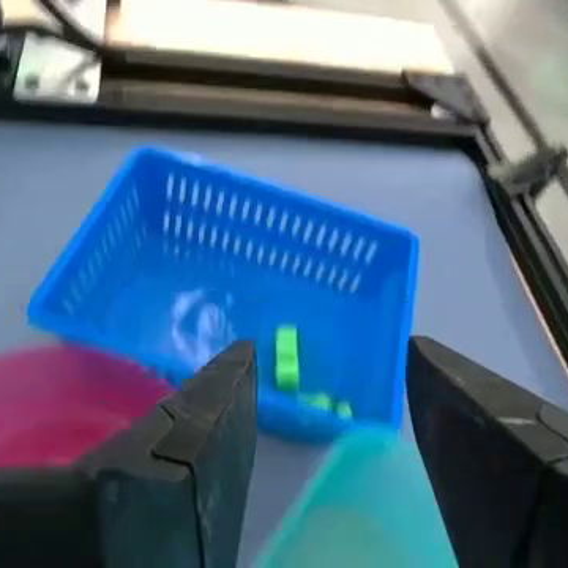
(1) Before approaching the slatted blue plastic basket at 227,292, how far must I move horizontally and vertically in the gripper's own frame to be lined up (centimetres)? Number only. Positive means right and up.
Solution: [-4.0, -4.9]
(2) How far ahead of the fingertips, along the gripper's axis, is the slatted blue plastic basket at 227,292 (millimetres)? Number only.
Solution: 171
